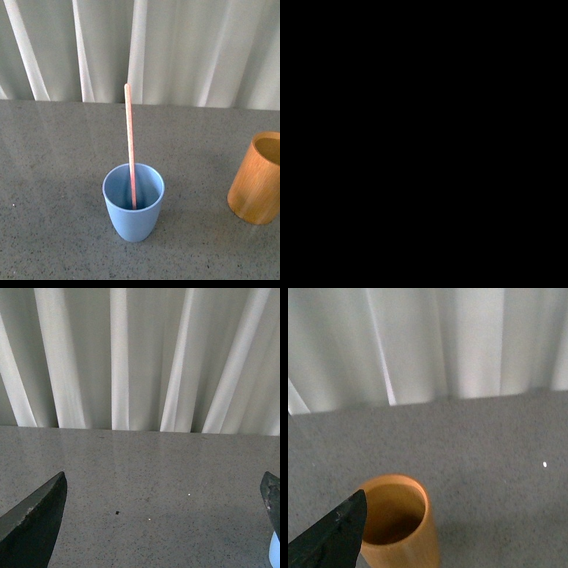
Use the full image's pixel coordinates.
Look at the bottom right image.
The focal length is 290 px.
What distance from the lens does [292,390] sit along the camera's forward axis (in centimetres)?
56.2

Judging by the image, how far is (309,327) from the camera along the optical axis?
1.623 feet

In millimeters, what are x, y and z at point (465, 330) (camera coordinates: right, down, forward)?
(64, -165, 488)

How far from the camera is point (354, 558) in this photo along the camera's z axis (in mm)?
94

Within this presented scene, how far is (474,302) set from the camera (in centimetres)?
45.2

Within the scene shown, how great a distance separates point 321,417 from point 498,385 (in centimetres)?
35.2

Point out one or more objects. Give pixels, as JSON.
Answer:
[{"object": "holder", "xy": [399, 534]}]

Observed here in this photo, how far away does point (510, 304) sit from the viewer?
448 mm

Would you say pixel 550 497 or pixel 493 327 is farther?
pixel 493 327

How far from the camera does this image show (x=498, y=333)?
479 millimetres

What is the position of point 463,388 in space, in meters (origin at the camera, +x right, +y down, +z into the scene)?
(0.072, -0.078, 0.577)

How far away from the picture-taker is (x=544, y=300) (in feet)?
1.51

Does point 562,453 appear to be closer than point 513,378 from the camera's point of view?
Yes

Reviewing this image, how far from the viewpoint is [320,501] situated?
0.45 meters

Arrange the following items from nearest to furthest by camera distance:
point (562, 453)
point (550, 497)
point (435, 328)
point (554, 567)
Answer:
point (554, 567)
point (550, 497)
point (562, 453)
point (435, 328)

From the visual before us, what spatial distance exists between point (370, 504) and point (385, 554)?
0.219 feet

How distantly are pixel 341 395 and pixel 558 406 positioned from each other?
425mm

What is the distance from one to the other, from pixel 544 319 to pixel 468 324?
0.14m
